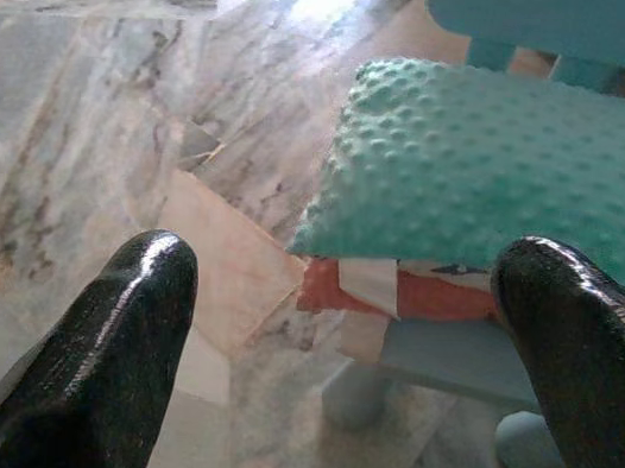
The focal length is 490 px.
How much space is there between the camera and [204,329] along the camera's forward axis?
2.706 feet

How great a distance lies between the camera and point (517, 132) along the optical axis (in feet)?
1.333

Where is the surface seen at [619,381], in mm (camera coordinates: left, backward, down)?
(-43, -67, 21)

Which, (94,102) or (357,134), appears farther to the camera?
(94,102)

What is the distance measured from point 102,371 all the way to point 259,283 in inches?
31.99

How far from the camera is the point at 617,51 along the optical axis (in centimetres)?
47.5

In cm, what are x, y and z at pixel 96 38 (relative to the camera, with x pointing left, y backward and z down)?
(53.3, -119.4, -48.4)

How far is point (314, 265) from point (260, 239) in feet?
1.348

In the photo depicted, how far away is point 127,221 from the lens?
92.9 cm

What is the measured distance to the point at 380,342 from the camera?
508 mm

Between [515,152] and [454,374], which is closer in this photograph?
[515,152]

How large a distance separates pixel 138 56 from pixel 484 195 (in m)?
1.035

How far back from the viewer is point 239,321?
0.834m

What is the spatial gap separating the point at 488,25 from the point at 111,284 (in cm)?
50.6

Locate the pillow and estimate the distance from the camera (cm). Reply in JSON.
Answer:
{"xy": [502, 169], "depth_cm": 39.1}

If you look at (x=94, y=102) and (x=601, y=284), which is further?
(x=94, y=102)

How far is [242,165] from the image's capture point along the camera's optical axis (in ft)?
3.297

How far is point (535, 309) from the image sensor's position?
0.090m
